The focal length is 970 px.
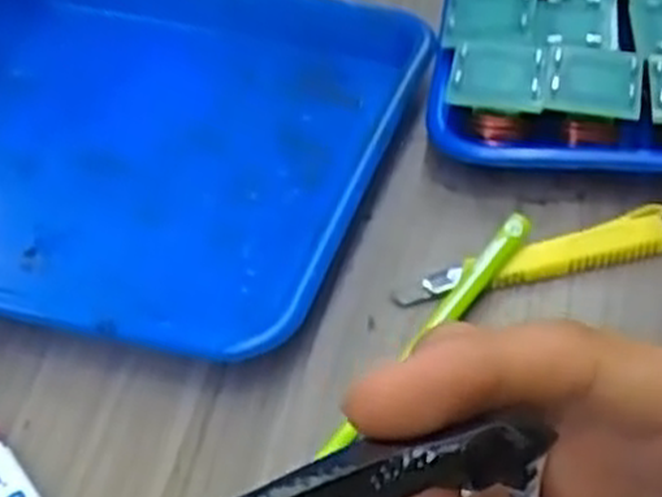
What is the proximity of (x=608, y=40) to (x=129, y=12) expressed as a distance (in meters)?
0.28

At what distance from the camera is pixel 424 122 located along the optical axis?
0.51 meters

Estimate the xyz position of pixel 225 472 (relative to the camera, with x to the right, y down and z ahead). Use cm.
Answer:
(-4.1, 9.0, 39.6)

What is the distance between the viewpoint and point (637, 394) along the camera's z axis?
152mm

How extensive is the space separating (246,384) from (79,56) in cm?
26.3

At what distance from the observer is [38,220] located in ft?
1.67

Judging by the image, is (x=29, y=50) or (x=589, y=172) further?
(x=29, y=50)

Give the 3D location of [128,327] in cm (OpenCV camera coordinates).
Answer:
(-7.9, 3.3, 41.3)

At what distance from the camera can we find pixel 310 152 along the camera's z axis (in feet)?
1.70

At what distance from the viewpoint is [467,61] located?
489 millimetres

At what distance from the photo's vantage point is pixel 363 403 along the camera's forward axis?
12.9 centimetres

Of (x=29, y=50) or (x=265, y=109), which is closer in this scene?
(x=265, y=109)

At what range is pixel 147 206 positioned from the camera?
1.665ft

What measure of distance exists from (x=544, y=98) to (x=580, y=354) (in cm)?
33.8

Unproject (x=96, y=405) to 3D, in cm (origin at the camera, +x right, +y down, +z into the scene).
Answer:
(-9.6, 6.7, 42.9)

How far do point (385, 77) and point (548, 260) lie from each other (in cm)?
16.3

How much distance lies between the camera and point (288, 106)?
0.55m

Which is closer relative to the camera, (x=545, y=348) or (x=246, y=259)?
(x=545, y=348)

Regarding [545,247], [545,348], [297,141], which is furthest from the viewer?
[297,141]

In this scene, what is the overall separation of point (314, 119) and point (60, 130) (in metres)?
0.13

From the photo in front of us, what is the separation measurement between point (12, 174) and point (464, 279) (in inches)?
9.50

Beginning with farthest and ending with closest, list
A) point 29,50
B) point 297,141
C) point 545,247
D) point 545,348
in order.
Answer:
point 29,50 > point 297,141 > point 545,247 > point 545,348

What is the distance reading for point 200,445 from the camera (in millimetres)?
409
